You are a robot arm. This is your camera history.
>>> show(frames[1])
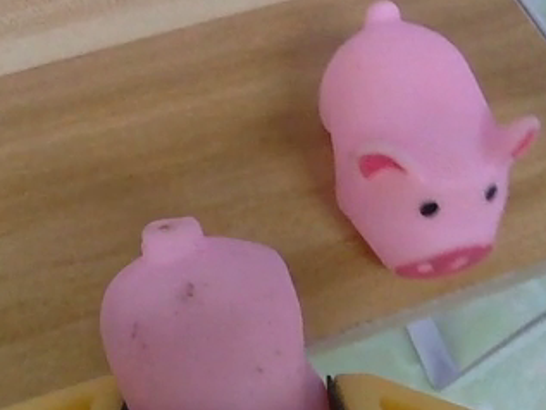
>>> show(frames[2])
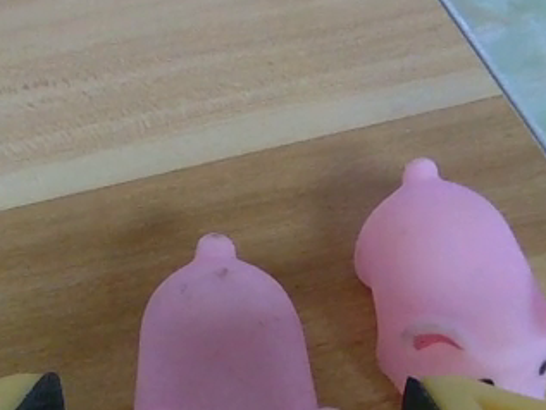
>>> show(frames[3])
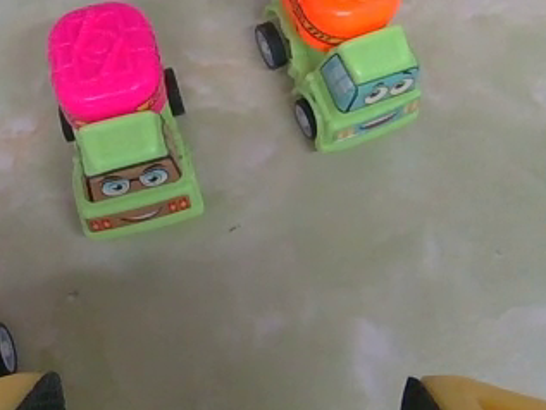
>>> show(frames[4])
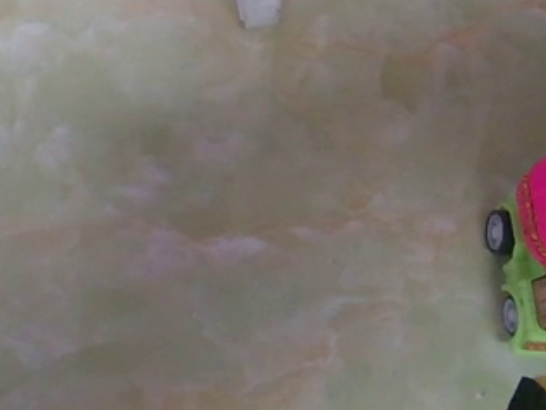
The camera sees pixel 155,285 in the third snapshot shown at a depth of 170 millimetres.
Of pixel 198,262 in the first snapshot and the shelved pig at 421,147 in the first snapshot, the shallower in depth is pixel 198,262 in the first snapshot.
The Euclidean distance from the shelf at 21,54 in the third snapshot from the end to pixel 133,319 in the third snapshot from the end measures 79 millimetres.
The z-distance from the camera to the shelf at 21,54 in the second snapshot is 168 millimetres.
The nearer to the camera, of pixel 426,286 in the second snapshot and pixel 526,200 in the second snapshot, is pixel 426,286 in the second snapshot.
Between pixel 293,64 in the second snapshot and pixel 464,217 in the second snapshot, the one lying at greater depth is pixel 293,64 in the second snapshot.
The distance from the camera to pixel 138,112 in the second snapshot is 162 millimetres.
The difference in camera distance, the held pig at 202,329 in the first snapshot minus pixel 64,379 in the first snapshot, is -41 millimetres.
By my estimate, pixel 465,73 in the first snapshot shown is 123 millimetres from the camera.
